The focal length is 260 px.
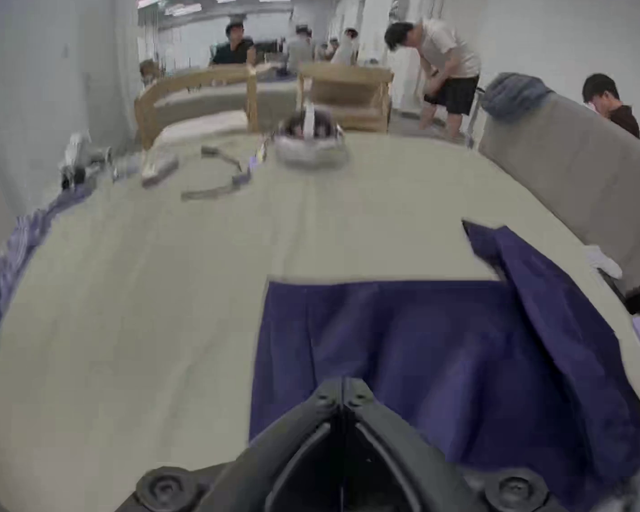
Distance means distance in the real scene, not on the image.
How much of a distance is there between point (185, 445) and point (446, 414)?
11.09 inches

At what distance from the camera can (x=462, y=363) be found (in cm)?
25.5

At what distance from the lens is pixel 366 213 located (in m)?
0.487

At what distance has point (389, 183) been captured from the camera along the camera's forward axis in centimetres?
58.9

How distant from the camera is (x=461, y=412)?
0.213 meters

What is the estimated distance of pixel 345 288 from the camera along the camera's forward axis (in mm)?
346

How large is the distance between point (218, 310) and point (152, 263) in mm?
174

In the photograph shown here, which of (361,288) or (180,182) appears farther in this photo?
(180,182)

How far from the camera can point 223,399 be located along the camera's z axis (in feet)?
0.791

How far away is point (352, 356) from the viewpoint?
0.888 feet

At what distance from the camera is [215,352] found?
28.1 centimetres

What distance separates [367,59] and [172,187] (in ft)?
17.027

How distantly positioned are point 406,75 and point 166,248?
3.823m

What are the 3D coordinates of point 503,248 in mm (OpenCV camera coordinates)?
(339, -20, 396)

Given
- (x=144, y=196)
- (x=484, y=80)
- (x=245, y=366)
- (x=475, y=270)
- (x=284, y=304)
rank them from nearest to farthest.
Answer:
(x=245, y=366), (x=284, y=304), (x=475, y=270), (x=144, y=196), (x=484, y=80)

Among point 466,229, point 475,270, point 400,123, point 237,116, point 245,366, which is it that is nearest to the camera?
point 245,366

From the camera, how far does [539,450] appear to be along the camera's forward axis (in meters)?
0.160

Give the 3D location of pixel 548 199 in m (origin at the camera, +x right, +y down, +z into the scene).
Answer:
(0.750, -0.210, 0.615)

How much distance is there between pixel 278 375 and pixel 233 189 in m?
0.428

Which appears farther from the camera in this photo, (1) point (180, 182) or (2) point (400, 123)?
(2) point (400, 123)

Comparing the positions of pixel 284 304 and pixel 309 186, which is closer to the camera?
pixel 284 304

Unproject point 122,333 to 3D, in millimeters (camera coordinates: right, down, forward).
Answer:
(-284, 102, 287)

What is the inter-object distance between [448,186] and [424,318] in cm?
45.9
